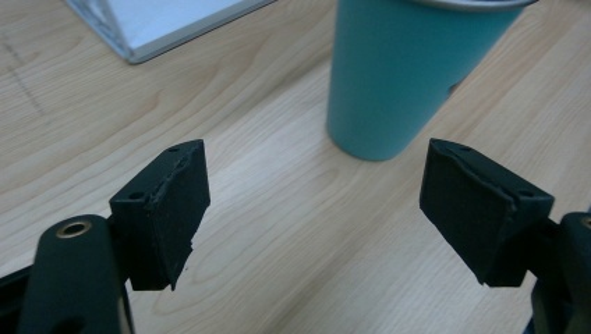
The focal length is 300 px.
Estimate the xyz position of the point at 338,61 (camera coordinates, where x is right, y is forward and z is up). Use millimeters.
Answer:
(22, 158, 55)

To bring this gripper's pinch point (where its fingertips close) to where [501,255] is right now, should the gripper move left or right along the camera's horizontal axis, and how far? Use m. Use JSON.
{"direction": "right", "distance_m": 0.041}

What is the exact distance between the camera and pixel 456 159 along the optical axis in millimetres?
87

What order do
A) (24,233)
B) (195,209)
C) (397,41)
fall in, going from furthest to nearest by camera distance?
(24,233) → (397,41) → (195,209)

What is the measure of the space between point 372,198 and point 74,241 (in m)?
0.155

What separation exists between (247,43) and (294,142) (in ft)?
0.358

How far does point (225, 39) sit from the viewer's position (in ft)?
0.843

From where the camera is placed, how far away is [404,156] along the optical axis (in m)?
0.205

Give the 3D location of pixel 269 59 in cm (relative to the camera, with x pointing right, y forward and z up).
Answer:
(-2.1, 24.8, 8.9)

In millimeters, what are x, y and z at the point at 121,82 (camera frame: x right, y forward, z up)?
(-129, 223, 63)

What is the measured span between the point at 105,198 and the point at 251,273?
3.80 inches

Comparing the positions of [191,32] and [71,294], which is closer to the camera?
[71,294]

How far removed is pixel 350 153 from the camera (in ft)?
0.658

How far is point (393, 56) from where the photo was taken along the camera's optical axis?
0.421 feet

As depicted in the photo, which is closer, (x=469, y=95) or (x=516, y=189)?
(x=516, y=189)

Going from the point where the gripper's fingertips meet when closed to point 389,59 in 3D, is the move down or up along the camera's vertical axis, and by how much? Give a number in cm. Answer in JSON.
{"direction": "up", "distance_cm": 4.9}

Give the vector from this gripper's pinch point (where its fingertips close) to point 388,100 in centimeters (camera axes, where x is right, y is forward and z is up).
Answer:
(3.6, 3.9, 3.5)

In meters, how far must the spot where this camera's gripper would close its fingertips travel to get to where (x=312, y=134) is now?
0.101

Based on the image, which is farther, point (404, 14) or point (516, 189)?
point (404, 14)

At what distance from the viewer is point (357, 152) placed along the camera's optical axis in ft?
0.640

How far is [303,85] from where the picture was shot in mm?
234

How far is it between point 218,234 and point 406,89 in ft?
0.403

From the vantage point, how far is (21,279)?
6.2 centimetres

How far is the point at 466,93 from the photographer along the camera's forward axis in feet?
0.794

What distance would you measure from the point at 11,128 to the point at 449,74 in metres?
0.260

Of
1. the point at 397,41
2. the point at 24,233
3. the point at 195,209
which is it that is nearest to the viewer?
the point at 195,209

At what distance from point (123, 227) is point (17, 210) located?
151mm
